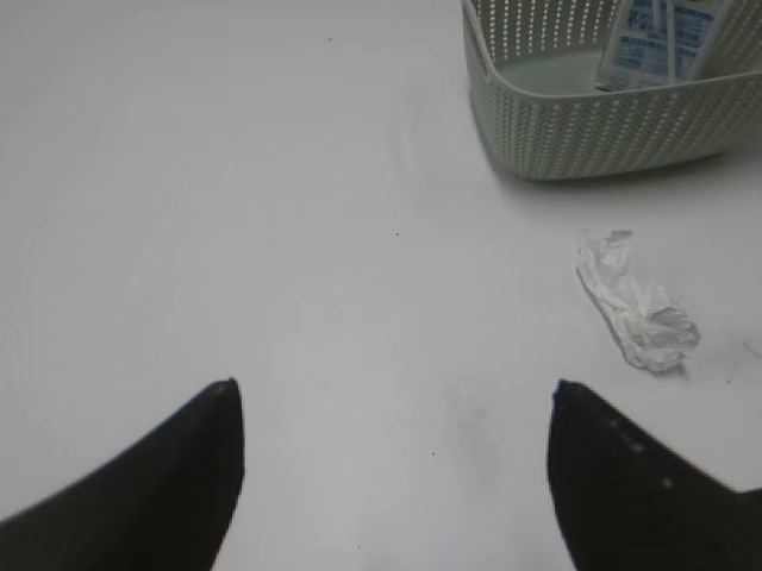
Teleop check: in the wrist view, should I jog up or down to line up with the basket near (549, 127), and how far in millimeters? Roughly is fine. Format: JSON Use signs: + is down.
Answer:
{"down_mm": -25}
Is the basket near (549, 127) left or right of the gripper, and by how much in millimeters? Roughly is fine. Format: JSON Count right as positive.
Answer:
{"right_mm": 94}
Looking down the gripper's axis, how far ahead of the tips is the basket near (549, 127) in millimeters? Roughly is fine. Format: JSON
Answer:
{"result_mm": 247}
